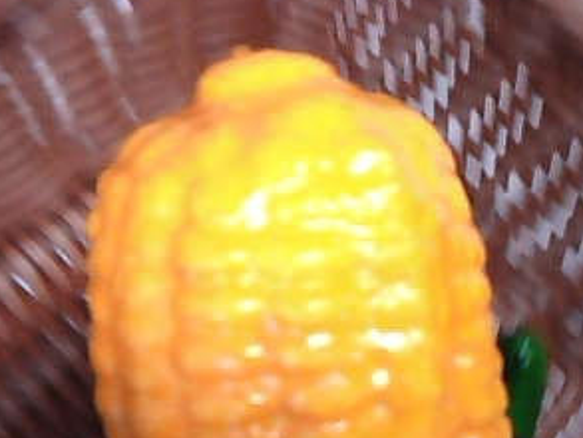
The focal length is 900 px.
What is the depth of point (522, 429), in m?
0.223
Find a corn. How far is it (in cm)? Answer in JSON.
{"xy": [301, 397], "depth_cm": 8.8}
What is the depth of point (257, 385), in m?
0.088
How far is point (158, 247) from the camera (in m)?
0.091
